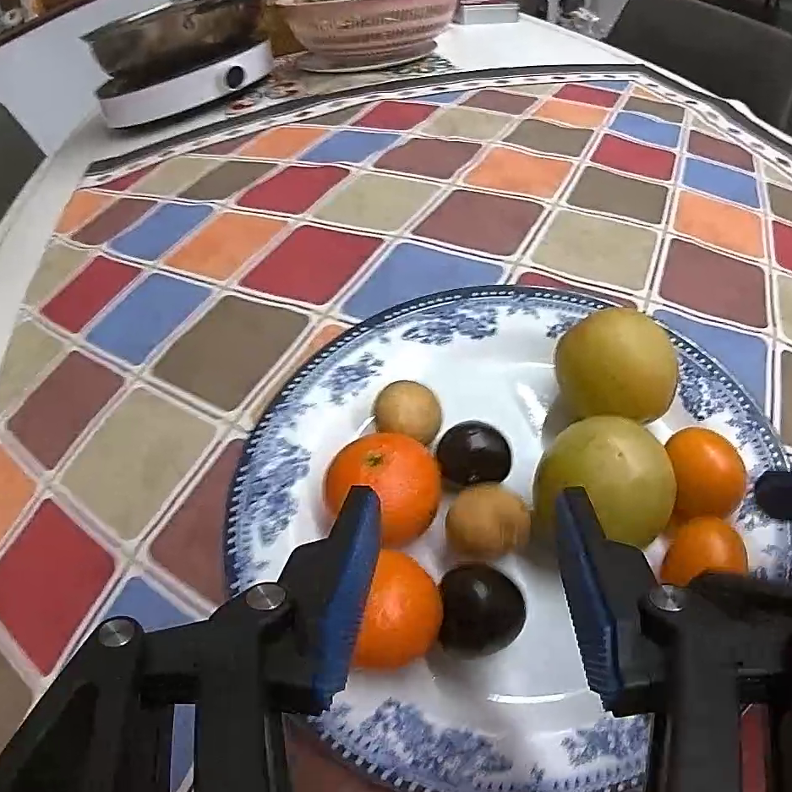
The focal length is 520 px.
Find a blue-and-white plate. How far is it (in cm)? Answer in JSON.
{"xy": [503, 731], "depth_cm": 12.8}
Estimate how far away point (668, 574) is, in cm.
15.0
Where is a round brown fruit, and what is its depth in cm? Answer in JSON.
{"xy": [483, 521], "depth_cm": 16.1}
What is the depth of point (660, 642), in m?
0.07
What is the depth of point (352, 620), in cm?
8.9
